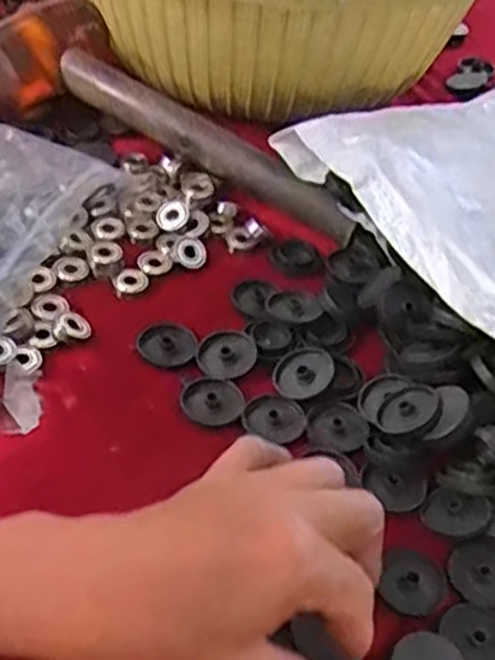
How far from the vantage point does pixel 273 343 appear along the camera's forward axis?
18.17 inches

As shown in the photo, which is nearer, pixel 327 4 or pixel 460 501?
pixel 460 501

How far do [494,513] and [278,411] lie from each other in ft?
0.396

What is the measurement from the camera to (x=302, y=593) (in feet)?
0.850

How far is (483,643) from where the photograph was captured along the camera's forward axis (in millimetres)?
344

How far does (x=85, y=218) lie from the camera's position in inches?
20.51

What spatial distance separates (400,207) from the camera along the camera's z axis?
0.477 meters

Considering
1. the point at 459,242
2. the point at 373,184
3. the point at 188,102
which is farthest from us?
the point at 188,102

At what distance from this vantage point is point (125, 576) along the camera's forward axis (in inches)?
9.50

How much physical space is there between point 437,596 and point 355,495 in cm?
9.5

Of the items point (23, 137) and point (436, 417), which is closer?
point (436, 417)

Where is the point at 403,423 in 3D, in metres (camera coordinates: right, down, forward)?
(0.080, 0.049, 0.412)

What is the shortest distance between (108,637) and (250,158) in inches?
14.80

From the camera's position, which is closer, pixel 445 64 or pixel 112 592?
pixel 112 592

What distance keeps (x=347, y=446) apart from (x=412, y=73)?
33.1 centimetres

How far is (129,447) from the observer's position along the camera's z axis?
16.07 inches

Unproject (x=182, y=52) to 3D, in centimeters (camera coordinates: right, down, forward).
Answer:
(-4.6, -18.9, 57.7)

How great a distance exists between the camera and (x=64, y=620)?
233 millimetres

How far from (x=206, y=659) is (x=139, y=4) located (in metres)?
0.455

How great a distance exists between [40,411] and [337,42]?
31.8cm

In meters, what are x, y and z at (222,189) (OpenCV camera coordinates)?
(-0.018, -0.097, 0.574)

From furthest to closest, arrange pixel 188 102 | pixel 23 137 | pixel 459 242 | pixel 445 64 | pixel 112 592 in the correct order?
pixel 445 64
pixel 188 102
pixel 23 137
pixel 459 242
pixel 112 592

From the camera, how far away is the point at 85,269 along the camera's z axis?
0.490 meters
